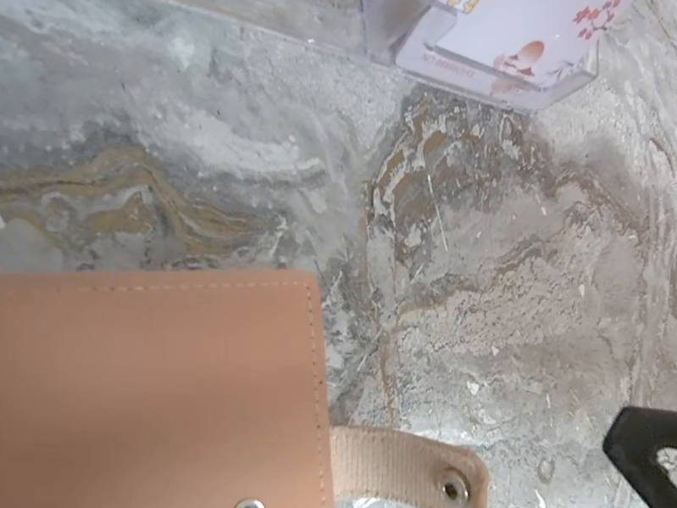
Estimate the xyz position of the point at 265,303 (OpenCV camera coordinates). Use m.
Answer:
(-0.016, 0.011, 0.135)

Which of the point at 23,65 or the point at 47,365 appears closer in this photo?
the point at 47,365

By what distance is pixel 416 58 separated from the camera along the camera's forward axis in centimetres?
19.8

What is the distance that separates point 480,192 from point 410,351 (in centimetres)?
7.0

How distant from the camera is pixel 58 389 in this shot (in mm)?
111

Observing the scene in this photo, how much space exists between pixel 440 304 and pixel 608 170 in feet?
0.501

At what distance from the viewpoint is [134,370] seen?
11.8 centimetres

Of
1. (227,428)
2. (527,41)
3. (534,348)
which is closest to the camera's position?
(227,428)

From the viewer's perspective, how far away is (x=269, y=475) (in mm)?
133

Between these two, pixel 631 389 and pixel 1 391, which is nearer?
pixel 1 391

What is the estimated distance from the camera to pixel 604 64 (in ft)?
0.997

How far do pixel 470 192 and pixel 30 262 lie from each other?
0.149 m

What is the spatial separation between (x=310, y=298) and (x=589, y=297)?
187 mm

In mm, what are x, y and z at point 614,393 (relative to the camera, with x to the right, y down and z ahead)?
(149, 70, 282)

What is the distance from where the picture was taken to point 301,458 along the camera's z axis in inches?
5.42

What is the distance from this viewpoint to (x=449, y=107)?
22.1 cm

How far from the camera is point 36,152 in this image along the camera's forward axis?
0.135m

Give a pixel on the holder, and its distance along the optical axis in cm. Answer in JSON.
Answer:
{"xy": [147, 505], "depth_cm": 11.7}
